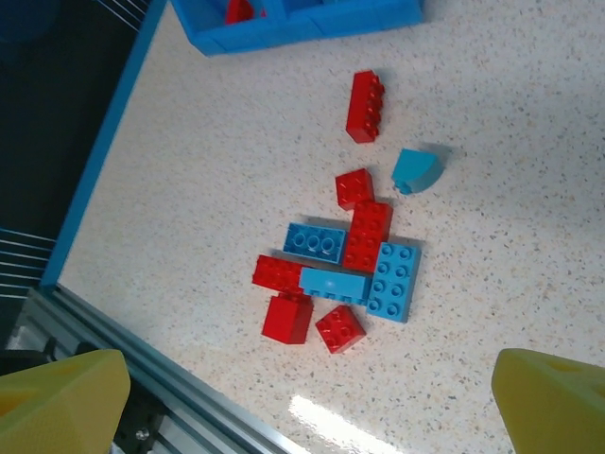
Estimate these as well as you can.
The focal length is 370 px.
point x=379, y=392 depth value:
0.31 metres
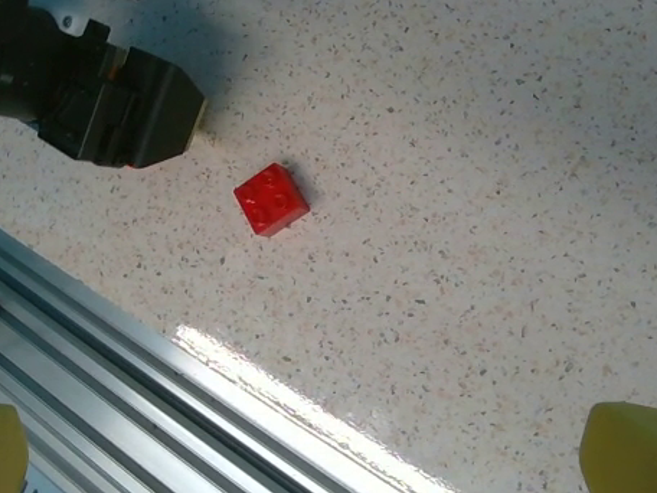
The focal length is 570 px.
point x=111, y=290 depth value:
0.38 metres
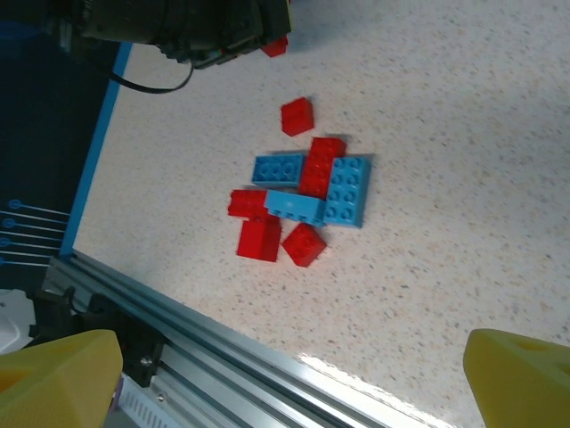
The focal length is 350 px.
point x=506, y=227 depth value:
0.26 metres
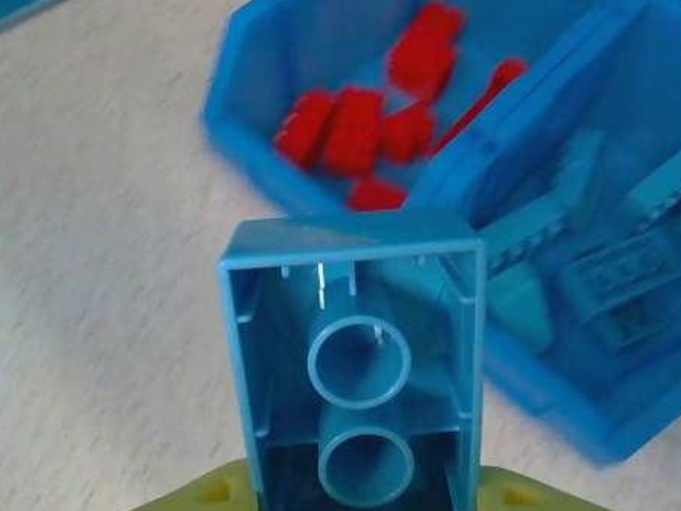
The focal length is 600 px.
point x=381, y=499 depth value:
0.08 metres
